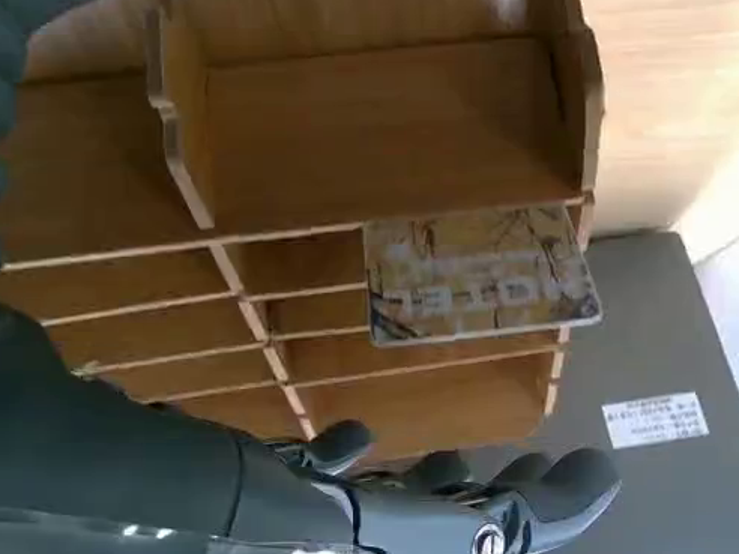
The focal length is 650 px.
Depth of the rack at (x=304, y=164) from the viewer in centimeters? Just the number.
17.0
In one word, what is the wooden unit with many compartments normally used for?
Storage
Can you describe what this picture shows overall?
A wooden rack divided into slots and compartments fills much of the view, with a flat, patterned, printed item sticking out of one slot. Dark robotic fingers reach in along the bottom, and a white label with printed text is on a grey surface to the right.
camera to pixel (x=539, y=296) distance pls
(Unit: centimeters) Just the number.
14.6
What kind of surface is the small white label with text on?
A plain grey surface
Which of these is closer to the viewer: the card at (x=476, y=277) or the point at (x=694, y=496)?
card
